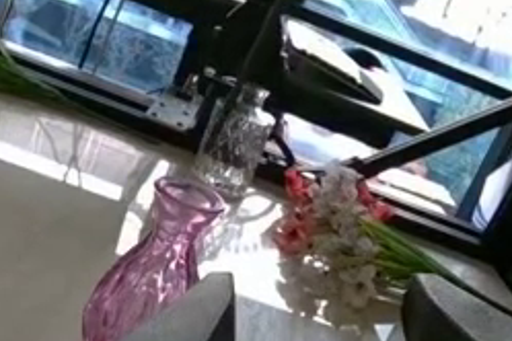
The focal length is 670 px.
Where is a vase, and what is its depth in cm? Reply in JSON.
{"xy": [239, 126], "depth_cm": 72.5}
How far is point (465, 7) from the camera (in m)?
3.661
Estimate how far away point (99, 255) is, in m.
0.487
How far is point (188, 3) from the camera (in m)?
1.092
